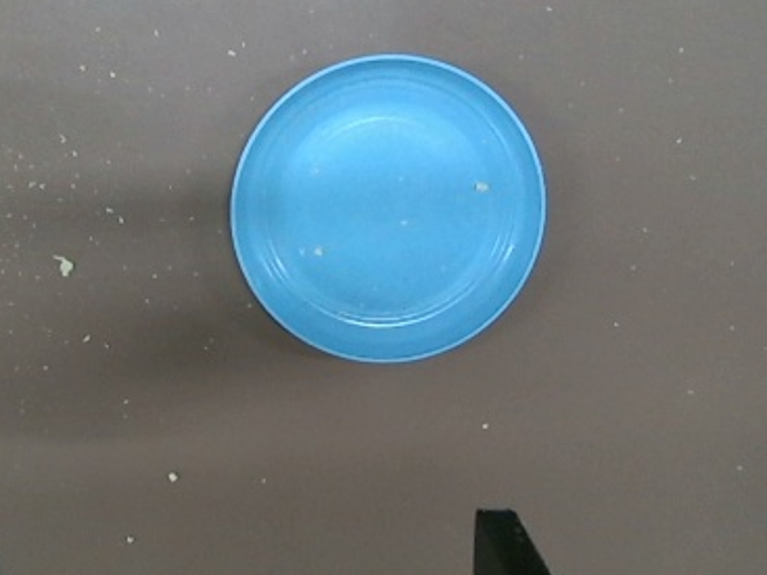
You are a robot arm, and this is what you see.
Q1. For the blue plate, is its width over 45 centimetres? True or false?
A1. false

